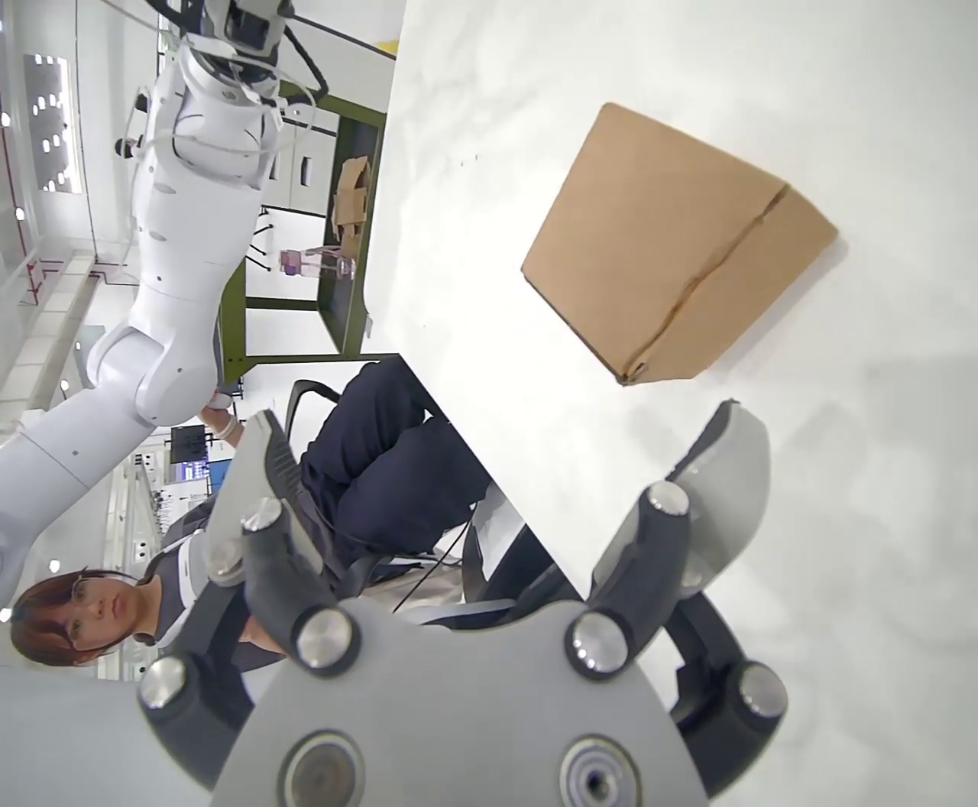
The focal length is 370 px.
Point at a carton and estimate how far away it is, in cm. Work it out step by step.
Location: (672, 260)
Edge pixels: (570, 326), (735, 157)
Size in the image = √((735 − 570)² + (326 − 157)²) = 236 px
True size ≈ 8.2 cm
Depth = focal length × true size ÷ size in the image = 370 × 8.2 ÷ 236 = 12.9 cm
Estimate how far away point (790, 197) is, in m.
0.099
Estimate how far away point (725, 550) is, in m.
0.071
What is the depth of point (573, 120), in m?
0.241
